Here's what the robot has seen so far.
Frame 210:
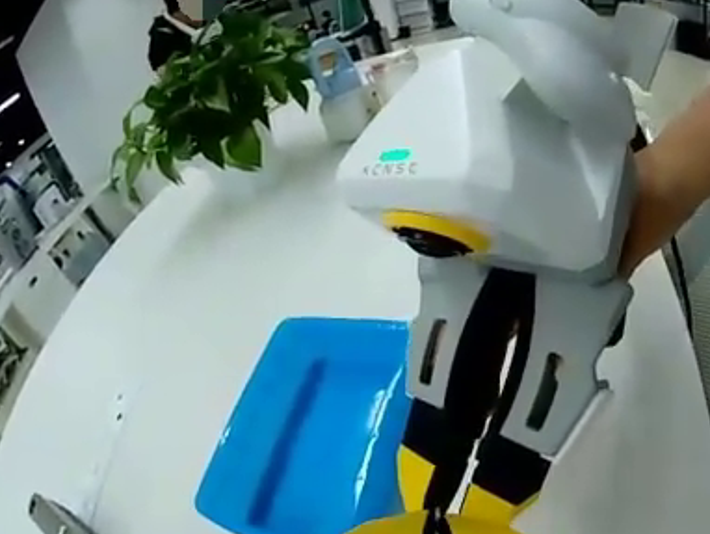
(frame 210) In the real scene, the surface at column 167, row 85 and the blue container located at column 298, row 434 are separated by 57.7 cm, point to point.
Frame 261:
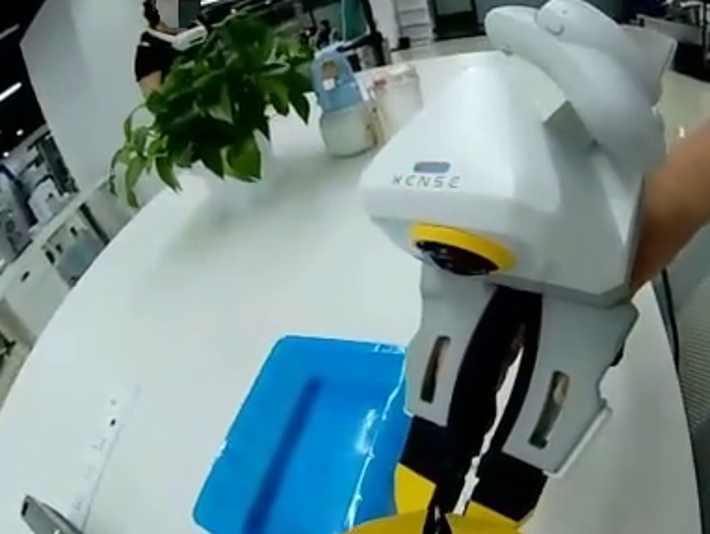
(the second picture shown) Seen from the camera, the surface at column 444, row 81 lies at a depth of 102.9 cm.
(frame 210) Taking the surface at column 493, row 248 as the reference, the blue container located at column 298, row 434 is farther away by 19.4 cm.
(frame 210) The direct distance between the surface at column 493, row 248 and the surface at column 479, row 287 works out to 4.6 cm.
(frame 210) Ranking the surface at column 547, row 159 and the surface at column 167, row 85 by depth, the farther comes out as the surface at column 167, row 85.
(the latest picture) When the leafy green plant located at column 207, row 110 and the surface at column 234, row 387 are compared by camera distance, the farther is the leafy green plant located at column 207, row 110.
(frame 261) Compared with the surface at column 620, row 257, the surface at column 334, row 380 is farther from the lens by 23.4 cm.
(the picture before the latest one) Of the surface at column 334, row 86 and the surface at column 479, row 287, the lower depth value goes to the surface at column 479, row 287.
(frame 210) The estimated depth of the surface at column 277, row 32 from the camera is 59.7 cm.
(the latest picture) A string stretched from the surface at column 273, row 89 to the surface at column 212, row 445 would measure 51.9 cm.
